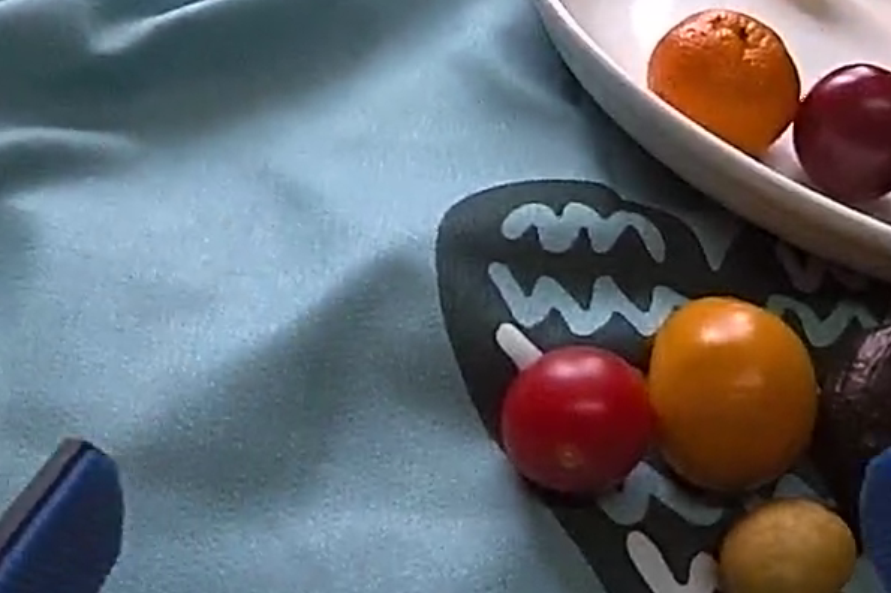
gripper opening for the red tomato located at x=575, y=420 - 0.030 metres
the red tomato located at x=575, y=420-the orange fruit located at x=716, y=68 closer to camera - The red tomato
